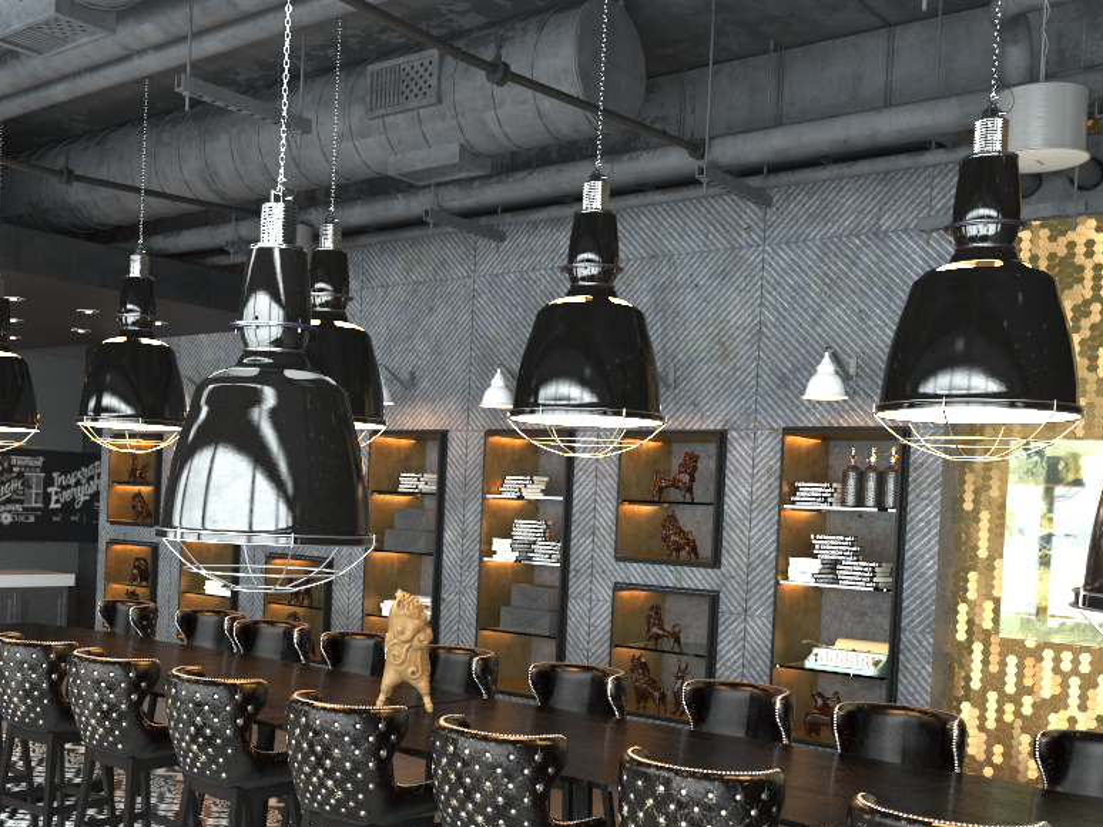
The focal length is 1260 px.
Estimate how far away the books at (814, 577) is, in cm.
742.7
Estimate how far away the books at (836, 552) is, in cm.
736.7
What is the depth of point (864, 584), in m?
7.271
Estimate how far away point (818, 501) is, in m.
7.467
